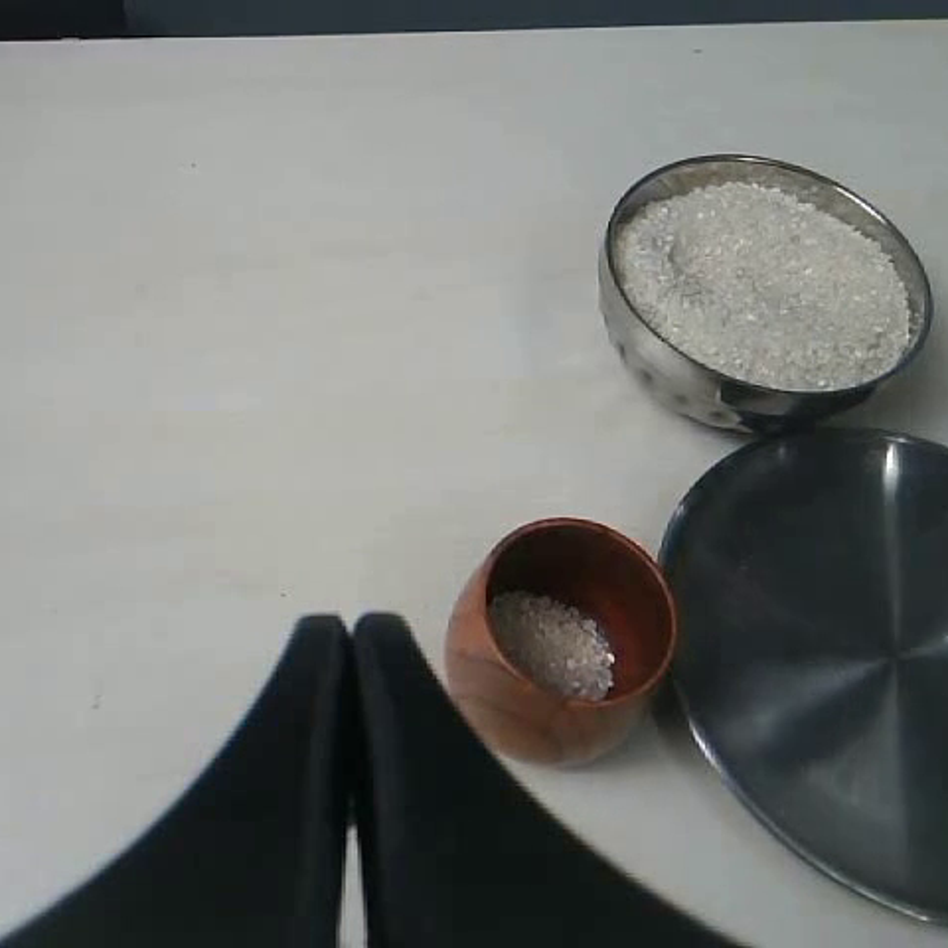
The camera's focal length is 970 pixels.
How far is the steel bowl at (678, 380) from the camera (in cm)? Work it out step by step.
True size ~ 14.0 cm
Edge pixels: (601, 293), (931, 293)
Size in pixels = 931 - 601 = 330 px
Depth = focal length * true size / size in pixels = 970 * 14.0 / 330 = 41.2 cm
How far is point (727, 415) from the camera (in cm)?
41.6
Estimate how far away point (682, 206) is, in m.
0.46
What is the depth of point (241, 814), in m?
0.07
